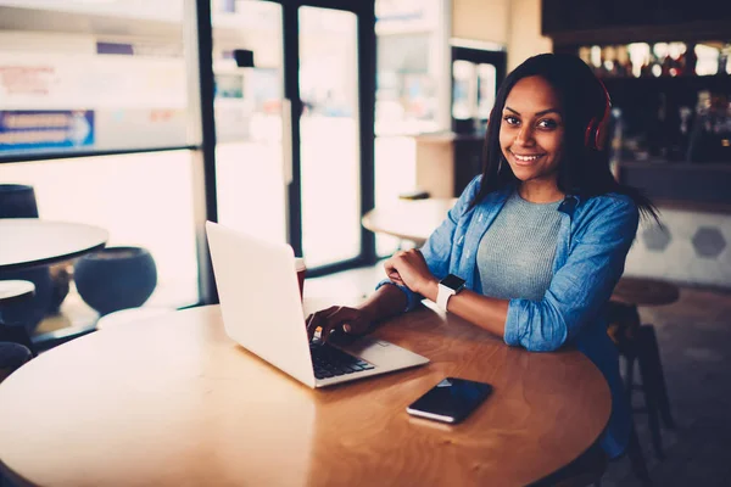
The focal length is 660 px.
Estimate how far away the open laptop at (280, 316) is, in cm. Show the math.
Edges: (207, 221), (390, 372)
True size across the line of sight ≈ 40.9 cm
Size in the image = √((390 - 207)² + (372 - 221)²) = 237 px
Depth = focal length · true size / size in the image = 660 · 40.9 / 237 = 113.9 cm
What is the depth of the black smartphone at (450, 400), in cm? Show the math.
Edges: (406, 411), (492, 387)
True size across the line of sight ≈ 13.9 cm
Size in the image = √((492 - 406)² + (411 - 387)²) = 89 px
Depth = focal length · true size / size in the image = 660 · 13.9 / 89 = 103.1 cm
